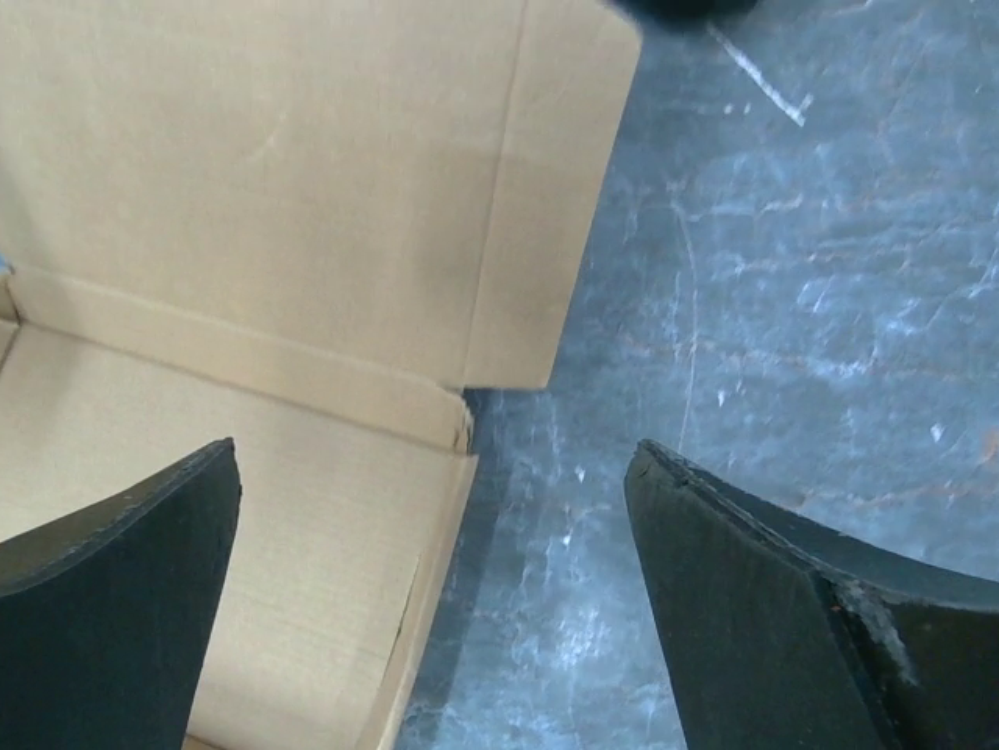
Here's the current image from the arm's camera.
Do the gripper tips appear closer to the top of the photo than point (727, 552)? yes
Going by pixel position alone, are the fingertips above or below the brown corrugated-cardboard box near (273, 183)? below
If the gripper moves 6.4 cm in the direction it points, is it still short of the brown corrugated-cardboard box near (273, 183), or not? yes
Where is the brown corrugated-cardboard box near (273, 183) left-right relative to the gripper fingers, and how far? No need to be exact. 5 cm left
